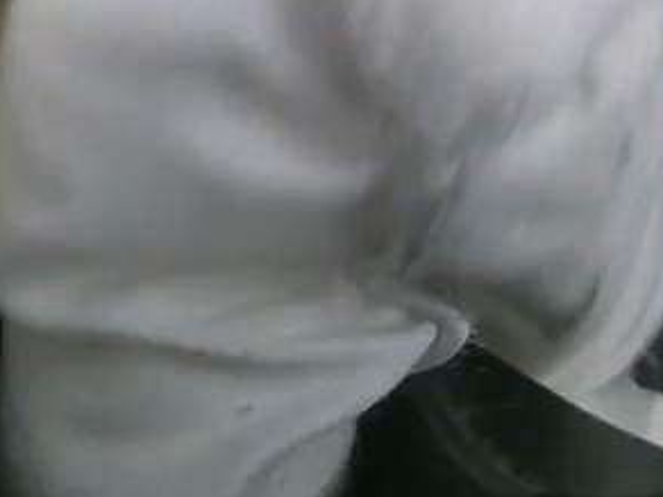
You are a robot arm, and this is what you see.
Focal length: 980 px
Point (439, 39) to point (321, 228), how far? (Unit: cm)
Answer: Around 1.9 centimetres.
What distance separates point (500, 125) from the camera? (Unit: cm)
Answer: Around 8.5 centimetres.
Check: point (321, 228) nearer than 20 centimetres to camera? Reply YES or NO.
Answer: YES.
